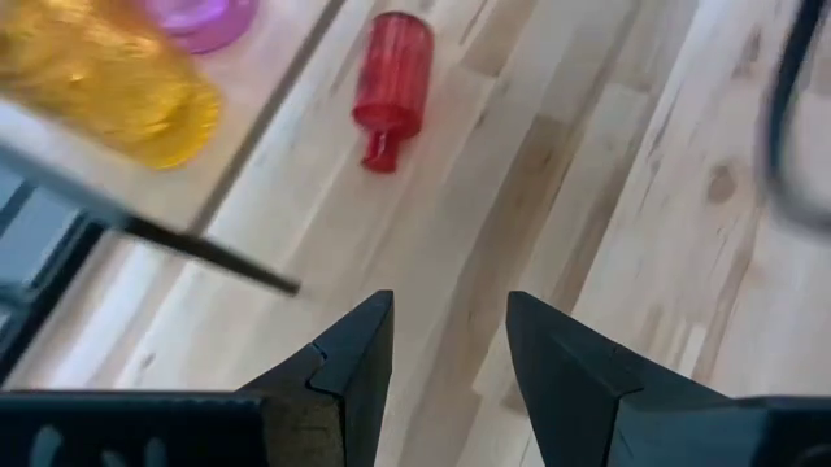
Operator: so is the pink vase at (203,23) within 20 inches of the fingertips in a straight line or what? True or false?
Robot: true
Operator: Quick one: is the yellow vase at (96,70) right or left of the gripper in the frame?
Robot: left
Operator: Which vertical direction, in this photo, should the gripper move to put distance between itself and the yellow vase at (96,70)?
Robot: down
